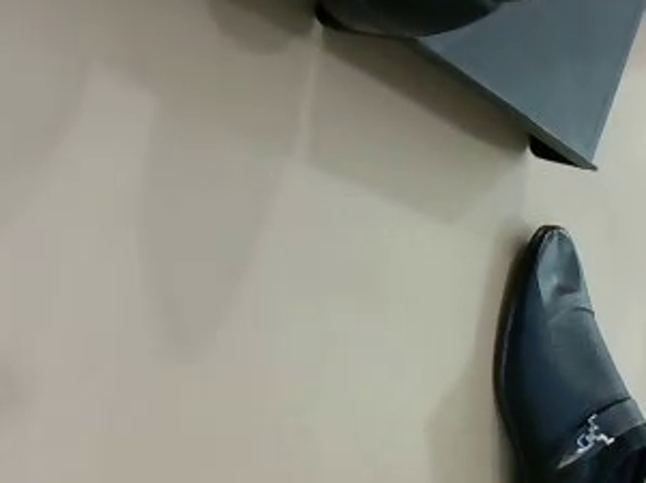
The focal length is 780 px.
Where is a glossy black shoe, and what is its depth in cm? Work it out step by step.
Position in the image: (574, 421)
Edge pixels: (501, 410), (632, 399)
Size in pixels = sqrt((632 - 501)^2 + (410 - 399)^2) = 131 px
True size ≈ 9.8 cm
Depth = focal length * true size / size in pixels = 780 * 9.8 / 131 = 58.4 cm
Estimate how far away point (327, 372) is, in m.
0.443
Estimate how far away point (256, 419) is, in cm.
40.5
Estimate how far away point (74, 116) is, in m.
0.312
